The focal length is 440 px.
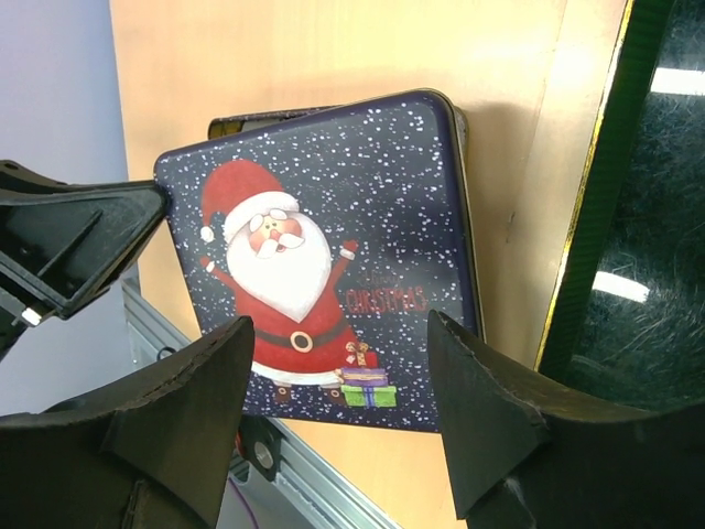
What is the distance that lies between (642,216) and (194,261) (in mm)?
229

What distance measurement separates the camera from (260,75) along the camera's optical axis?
33.1 cm

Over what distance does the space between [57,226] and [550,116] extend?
10.37 inches

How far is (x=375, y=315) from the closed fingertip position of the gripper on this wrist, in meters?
0.064

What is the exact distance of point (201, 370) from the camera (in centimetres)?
9.8

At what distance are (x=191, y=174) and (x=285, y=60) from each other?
0.416 feet

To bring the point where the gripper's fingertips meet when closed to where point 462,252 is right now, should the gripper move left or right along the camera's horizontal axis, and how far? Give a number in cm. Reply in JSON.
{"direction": "right", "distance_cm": 5.0}

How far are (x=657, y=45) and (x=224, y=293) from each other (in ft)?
0.761

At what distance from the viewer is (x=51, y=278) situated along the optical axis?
244 mm

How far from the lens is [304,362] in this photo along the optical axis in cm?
24.2

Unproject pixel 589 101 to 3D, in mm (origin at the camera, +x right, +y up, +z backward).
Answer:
(99, 70, -182)

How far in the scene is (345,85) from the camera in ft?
0.901

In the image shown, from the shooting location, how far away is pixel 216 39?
14.22 inches

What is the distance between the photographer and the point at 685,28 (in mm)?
153

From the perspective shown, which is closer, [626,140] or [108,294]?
[626,140]

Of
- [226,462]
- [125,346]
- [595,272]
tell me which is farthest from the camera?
[125,346]

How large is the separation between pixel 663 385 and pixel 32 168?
0.647 metres

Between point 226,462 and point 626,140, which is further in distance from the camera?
point 626,140

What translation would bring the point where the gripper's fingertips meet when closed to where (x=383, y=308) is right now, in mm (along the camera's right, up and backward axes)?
(19, 0, -58)

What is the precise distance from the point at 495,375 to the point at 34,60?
0.618 metres

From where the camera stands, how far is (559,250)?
20.6 centimetres

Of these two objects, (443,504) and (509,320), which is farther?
(443,504)

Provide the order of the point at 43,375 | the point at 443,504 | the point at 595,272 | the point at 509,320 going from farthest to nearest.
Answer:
the point at 43,375 > the point at 443,504 > the point at 509,320 > the point at 595,272

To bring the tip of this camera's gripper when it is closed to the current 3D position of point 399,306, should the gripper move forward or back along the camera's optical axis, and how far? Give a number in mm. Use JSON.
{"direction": "forward", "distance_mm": 54}

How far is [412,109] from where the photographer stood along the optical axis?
0.171 meters

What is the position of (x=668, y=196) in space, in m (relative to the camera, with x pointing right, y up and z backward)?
(0.123, 0.028, -0.169)

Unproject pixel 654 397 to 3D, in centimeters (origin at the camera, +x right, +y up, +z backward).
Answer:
(13.2, -5.7, -18.9)
